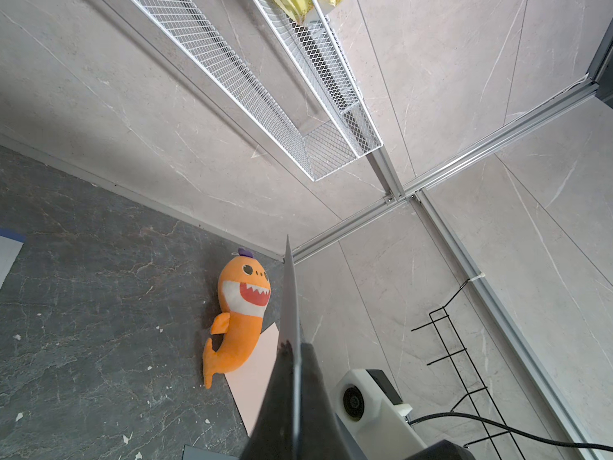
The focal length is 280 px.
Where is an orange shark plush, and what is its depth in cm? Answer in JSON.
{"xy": [243, 283], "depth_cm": 52.7}
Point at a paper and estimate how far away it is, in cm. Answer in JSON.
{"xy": [249, 379], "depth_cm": 52.6}
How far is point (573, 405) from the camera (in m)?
0.545
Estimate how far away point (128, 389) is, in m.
0.348
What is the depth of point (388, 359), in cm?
73.8
